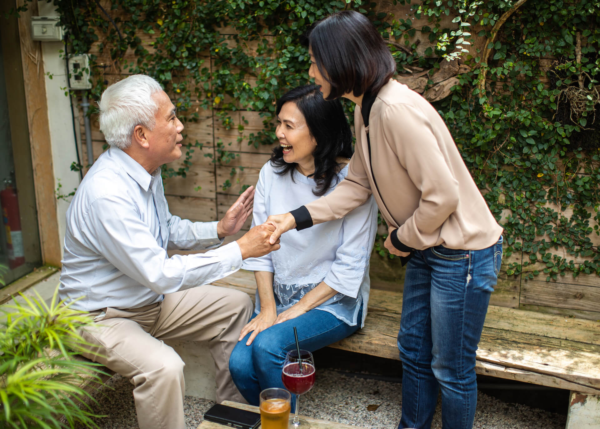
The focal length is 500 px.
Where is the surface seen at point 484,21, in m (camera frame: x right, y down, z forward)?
(0.92, -0.96, 2.51)

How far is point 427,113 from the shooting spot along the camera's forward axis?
1733 millimetres

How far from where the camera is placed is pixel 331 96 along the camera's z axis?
185 centimetres

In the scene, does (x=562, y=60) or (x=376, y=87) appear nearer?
(x=376, y=87)

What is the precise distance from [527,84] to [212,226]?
70.1 inches

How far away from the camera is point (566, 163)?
2.64 m

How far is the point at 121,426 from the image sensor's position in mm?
2547

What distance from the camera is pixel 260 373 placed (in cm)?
209

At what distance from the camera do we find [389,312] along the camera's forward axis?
267 cm

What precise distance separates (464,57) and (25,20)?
2.81 meters

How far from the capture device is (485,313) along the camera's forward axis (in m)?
1.91

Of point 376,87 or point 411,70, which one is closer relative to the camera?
point 376,87

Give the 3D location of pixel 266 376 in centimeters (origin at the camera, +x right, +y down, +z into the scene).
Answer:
(-14, 67, 207)

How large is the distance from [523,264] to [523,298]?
20 cm

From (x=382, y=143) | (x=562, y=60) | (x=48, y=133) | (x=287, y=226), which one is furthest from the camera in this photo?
(x=48, y=133)

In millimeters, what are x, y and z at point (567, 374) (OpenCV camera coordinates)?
(1105, 662, 2078)

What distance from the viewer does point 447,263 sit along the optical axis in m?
1.83

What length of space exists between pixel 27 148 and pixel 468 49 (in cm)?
296

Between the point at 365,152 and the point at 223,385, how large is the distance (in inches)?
54.8

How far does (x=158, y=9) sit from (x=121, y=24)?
1.04 feet

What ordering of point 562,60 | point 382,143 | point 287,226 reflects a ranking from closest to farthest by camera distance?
1. point 382,143
2. point 287,226
3. point 562,60

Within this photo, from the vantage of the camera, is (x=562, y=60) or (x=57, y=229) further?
(x=57, y=229)

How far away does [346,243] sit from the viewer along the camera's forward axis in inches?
88.4
